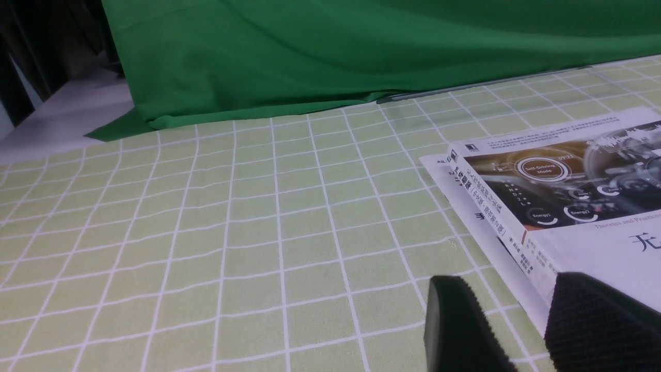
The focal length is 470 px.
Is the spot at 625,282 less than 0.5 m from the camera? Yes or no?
Yes.

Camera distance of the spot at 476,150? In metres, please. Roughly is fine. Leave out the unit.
0.43

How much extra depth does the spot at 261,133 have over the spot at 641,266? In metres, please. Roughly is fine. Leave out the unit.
0.33

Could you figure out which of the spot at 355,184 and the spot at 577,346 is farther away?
spot at 355,184

